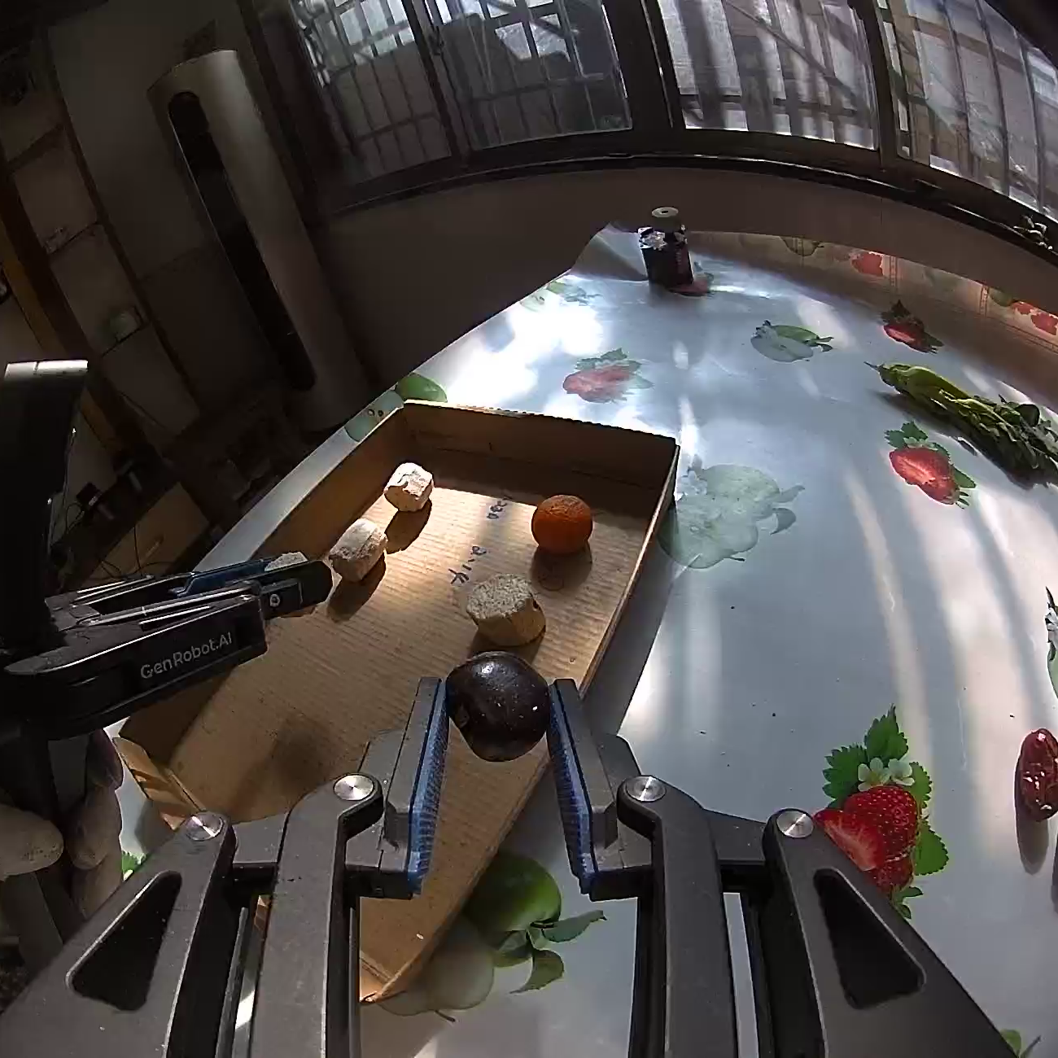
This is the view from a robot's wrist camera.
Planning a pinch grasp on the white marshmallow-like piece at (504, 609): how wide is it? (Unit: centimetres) 2.9 cm.
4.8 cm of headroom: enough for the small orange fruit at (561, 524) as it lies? Yes.
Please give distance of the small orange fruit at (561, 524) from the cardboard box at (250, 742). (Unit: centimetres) 20.0 cm.
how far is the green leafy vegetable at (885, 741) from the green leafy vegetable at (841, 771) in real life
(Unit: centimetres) 2.7 cm.
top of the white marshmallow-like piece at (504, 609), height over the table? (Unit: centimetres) 2.6 cm.
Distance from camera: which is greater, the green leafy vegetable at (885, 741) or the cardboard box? The cardboard box.
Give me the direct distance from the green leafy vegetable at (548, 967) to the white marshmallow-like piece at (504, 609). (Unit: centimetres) 15.4 cm.
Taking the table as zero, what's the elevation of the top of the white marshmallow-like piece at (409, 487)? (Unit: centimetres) 2.9 cm.
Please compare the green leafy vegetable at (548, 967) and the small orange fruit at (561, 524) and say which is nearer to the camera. The green leafy vegetable.
